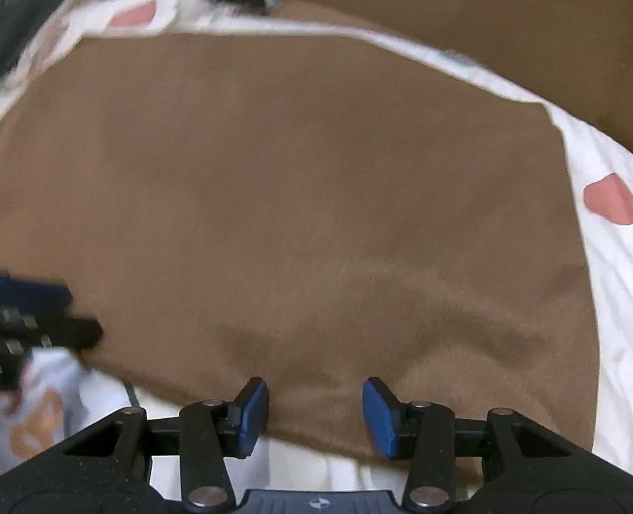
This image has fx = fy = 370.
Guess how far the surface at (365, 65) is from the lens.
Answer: ~29.9 cm
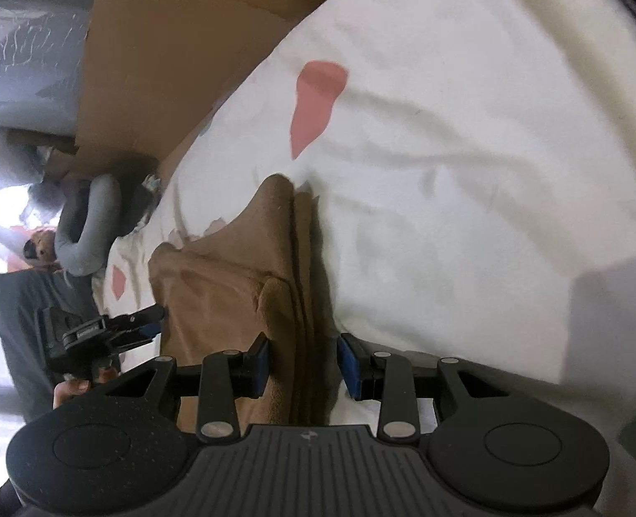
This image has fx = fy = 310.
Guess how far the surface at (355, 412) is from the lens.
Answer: ~14.1 cm
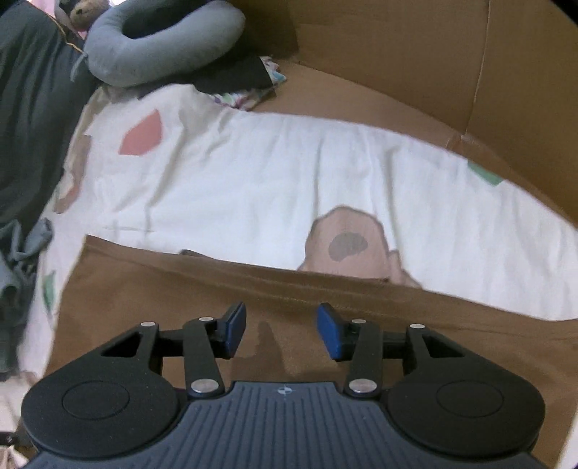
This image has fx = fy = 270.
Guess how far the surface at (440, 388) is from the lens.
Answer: ~5.0 cm
